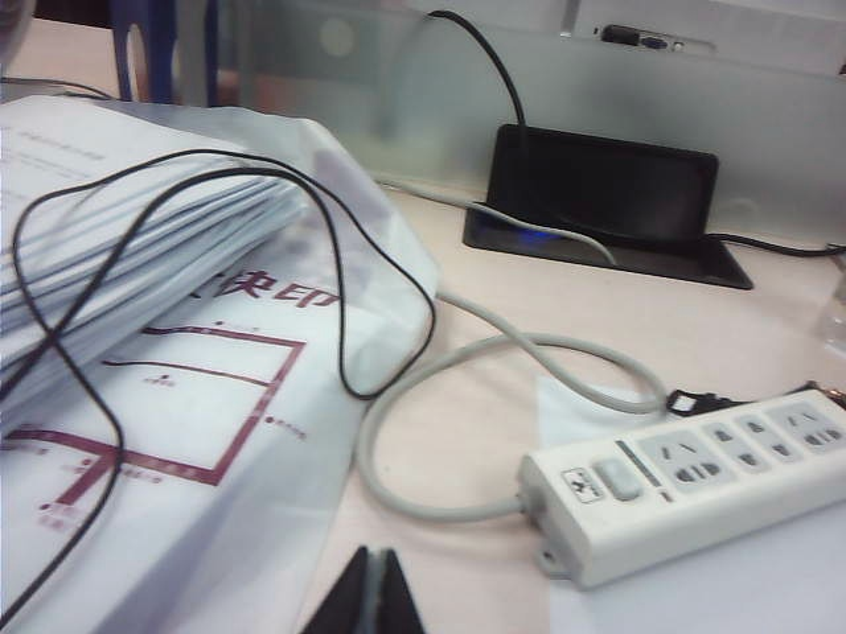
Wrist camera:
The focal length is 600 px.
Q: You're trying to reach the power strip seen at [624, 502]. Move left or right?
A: From what I can see, right.
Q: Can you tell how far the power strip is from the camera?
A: Around 25.9cm.
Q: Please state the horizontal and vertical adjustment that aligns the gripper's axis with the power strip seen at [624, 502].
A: You'd move 9.0cm right and 11.6cm down.
